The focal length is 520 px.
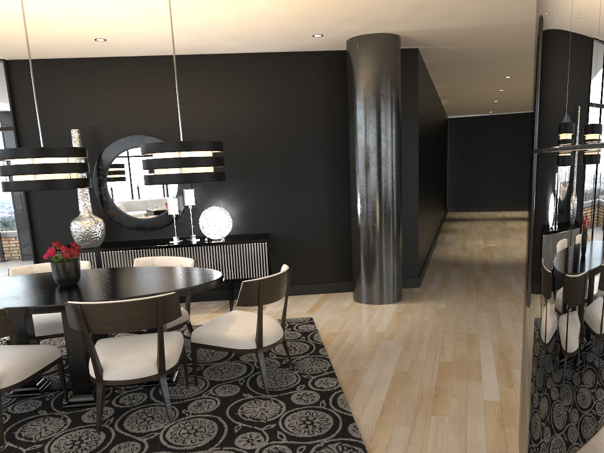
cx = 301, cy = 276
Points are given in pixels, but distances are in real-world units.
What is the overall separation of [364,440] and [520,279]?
14.5 ft

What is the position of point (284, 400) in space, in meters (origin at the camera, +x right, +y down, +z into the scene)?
(-0.12, 0.80, 3.35)

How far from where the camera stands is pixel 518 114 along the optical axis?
14.6 meters

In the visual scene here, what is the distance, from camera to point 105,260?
536 centimetres

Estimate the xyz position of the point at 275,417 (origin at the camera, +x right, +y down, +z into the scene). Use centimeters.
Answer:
(-16, 85, 314)

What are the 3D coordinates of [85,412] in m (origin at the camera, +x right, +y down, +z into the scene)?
(-1.38, 0.87, 3.32)

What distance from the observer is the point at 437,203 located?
410 inches

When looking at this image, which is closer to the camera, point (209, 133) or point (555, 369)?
point (555, 369)

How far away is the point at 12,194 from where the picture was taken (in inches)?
225

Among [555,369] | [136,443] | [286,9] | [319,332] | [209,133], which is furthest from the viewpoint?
[209,133]

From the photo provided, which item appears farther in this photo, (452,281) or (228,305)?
(452,281)

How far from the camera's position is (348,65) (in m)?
5.32

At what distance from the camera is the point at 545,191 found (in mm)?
821

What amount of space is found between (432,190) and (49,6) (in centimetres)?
634

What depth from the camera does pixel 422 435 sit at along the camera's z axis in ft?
9.47

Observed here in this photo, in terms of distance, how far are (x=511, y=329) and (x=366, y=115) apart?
2.49 m

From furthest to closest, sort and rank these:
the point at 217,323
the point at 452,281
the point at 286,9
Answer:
the point at 452,281
the point at 286,9
the point at 217,323

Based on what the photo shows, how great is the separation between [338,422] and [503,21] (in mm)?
4068

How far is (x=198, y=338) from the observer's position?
140 inches

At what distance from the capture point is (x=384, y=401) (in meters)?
3.31

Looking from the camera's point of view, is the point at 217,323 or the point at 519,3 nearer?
the point at 217,323

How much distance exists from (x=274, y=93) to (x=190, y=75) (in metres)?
0.92

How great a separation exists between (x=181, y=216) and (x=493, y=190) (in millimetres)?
11711
